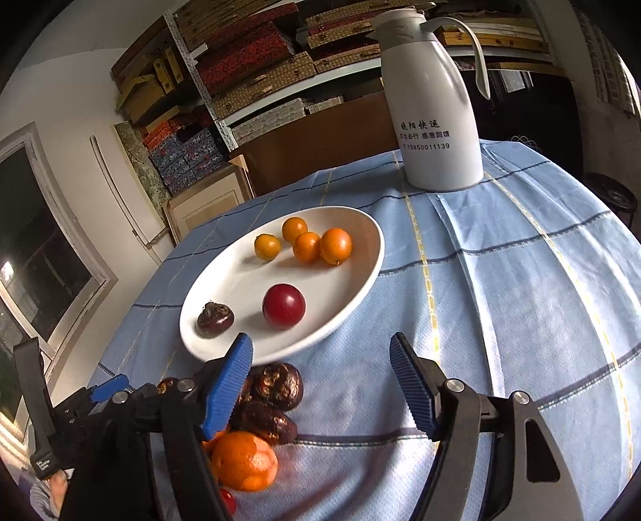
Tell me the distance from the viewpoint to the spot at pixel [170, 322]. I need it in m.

about 0.342 m

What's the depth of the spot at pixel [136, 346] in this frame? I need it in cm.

about 33.2 cm

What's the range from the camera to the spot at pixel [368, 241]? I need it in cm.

about 26.7 cm

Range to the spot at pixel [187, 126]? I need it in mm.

about 1212 mm

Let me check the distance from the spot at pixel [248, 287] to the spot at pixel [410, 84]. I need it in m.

about 0.364 m

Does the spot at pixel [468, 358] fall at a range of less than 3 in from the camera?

no

